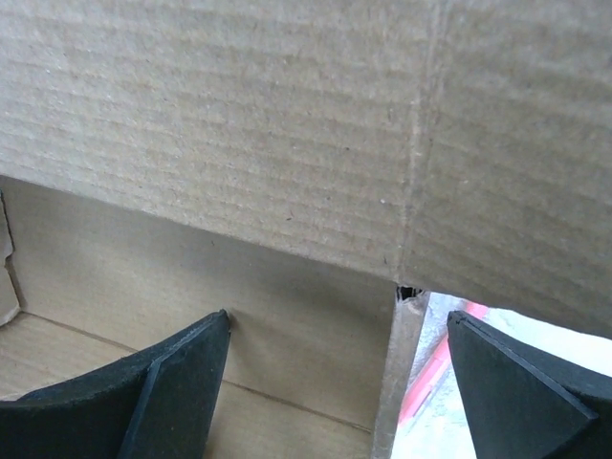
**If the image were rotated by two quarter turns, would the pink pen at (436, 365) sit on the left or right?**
Left.

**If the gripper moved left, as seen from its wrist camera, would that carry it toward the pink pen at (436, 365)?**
No.

